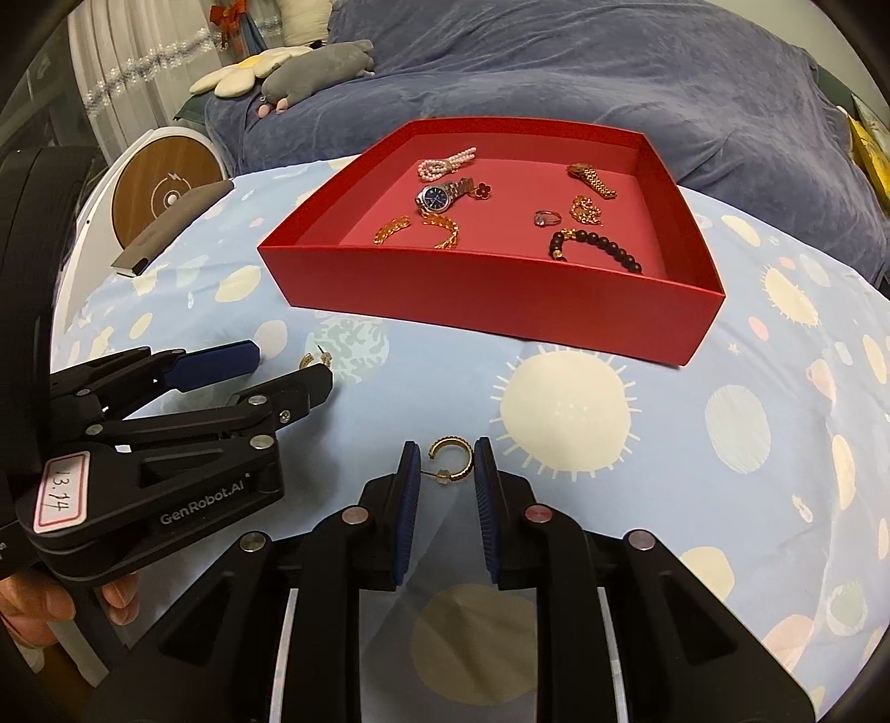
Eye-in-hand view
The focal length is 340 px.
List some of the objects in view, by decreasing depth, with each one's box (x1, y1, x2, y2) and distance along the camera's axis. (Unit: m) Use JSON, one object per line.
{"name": "pearl bracelet", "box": [417, 147, 477, 182], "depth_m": 0.290}
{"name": "silver wristwatch", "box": [415, 177, 476, 215], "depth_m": 0.247}
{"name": "gold bracelet", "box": [373, 215, 411, 246], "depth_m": 0.242}
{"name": "red box", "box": [259, 117, 725, 365], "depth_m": 0.239}
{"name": "gold bracelet", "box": [570, 195, 602, 225], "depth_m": 0.234}
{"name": "silver ring", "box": [534, 210, 562, 227], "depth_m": 0.224}
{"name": "black bead bracelet", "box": [549, 229, 642, 274], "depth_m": 0.185}

